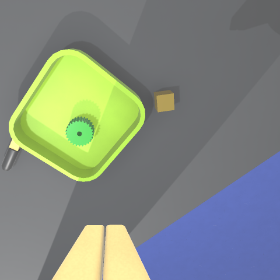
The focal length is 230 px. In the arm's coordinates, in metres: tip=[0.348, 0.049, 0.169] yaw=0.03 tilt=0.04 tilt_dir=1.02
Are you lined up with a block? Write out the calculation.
Block: at (164, 101)
Going straight down, the gripper lands at: (111, 93)
Offset right in the image: about 0.069 m
Offset up in the image: about -0.005 m
Image right, in the arm's axes = (cos(yaw), sin(yaw)) = (cos(0.03), sin(0.03)) = (1.000, 0.030)
Image up, in the arm's axes = (-sin(yaw), cos(yaw)) = (-0.030, 1.000)
Move = offset right * image right + offset up * image up = 0.069 * (1.000, 0.030) + (-0.005) * (-0.030, 1.000) = (0.069, -0.003) m
Target = tip + move = (0.348, 0.049) + (0.069, -0.003) = (0.417, 0.046) m
Length of the move = sqrt(0.069^2 + (-0.003)^2) = 0.069 m
Lined up (within 0.02 m)? 0.069 >= 0.02, so no
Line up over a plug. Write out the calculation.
Plug: at (10, 156)
Going straight down, the gripper lands at: (111, 93)
Offset right in the image: about -0.145 m
Offset up in the image: about -0.089 m
Image right, in the arm's axes = (cos(yaw), sin(yaw)) = (cos(0.03), sin(0.03)) = (1.000, 0.030)
Image up, in the arm's axes = (-sin(yaw), cos(yaw)) = (-0.030, 1.000)
Move = offset right * image right + offset up * image up = -0.145 * (1.000, 0.030) + (-0.089) * (-0.030, 1.000) = (-0.142, -0.093) m
Target = tip + move = (0.348, 0.049) + (-0.142, -0.093) = (0.206, -0.044) m
Length of the move = sqrt((-0.142)^2 + (-0.093)^2) = 0.170 m
Lined up to begin with (within 0.02 m)? 0.170 >= 0.02, so no
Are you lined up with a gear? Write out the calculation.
Gear: at (81, 126)
Going straight down, the gripper lands at: (111, 93)
Offset right in the image: about -0.040 m
Offset up in the image: about -0.041 m
Image right, in the arm's axes = (cos(yaw), sin(yaw)) = (cos(0.03), sin(0.03)) = (1.000, 0.030)
Image up, in the arm's axes = (-sin(yaw), cos(yaw)) = (-0.030, 1.000)
Move = offset right * image right + offset up * image up = -0.040 * (1.000, 0.030) + (-0.041) * (-0.030, 1.000) = (-0.039, -0.042) m
Target = tip + move = (0.348, 0.049) + (-0.039, -0.042) = (0.309, 0.007) m
Length of the move = sqrt((-0.039)^2 + (-0.042)^2) = 0.057 m
Lined up (within 0.02 m)? 0.057 >= 0.02, so no
